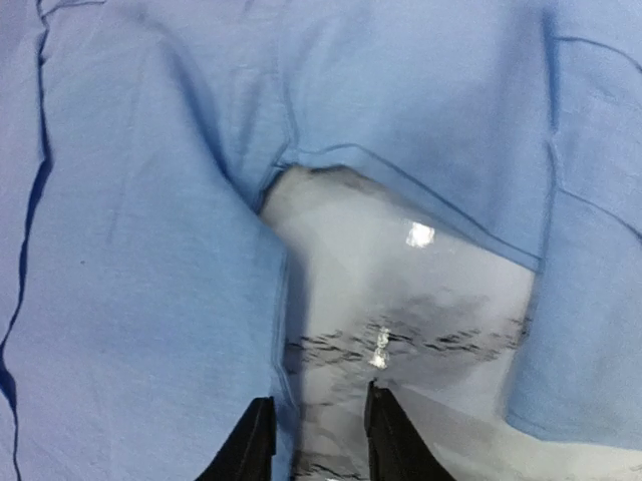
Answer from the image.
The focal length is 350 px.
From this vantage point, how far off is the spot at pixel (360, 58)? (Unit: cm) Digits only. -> 10.9
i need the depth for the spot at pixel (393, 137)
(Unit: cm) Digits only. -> 10.3
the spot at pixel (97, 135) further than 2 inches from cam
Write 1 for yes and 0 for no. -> 1
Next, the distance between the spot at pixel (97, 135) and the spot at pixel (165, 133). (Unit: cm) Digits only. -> 5.1
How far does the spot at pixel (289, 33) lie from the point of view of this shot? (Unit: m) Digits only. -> 0.120
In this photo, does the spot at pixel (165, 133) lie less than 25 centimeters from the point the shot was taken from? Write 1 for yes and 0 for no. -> 1
